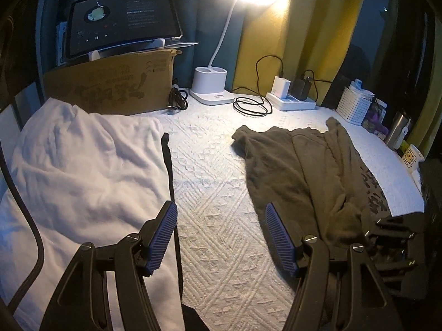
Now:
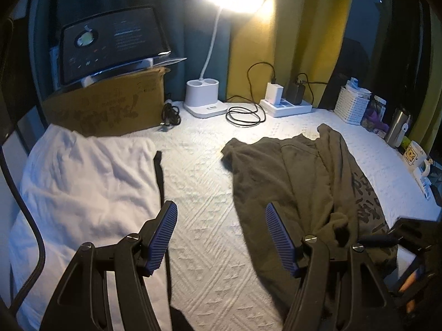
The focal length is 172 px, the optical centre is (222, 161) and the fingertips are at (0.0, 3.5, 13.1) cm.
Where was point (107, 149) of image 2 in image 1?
[111, 125]
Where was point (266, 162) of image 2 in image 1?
[278, 150]
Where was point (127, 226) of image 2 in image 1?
[130, 209]
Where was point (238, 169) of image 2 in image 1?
[252, 153]
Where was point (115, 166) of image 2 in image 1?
[119, 144]
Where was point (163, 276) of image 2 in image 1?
[174, 269]
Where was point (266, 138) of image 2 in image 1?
[276, 127]
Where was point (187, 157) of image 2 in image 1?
[196, 140]
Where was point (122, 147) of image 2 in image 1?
[127, 125]
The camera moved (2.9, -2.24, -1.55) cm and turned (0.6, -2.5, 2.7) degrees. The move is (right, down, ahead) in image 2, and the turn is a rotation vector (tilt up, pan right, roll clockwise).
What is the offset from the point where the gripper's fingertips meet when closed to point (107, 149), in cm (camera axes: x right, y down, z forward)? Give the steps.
Same point in image 1: (111, 125)
Lens distortion: too large to triangulate
Depth ≈ 23.2 cm
Right of the camera ≈ -18.3 cm
Down from the camera ≈ -2.1 cm
From the fingertips = (right, down, depth) - fingertips = (-18.3, -2.1, 23.2) - (0.0, 3.5, 13.1) = (-18.3, -5.6, 10.1) cm
Between the fingers? no
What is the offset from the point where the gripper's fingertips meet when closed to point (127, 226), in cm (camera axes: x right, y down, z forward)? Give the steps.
Same point in image 1: (130, 209)
Lens distortion: too large to triangulate
Depth ≈ 16.6 cm
Right of the camera ≈ -10.9 cm
Down from the camera ≈ 7.4 cm
From the fingertips = (right, down, depth) - fingertips = (-10.9, 7.4, 16.6) - (0.0, 3.5, 13.1) = (-10.9, 3.9, 3.5) cm
Between the fingers? no
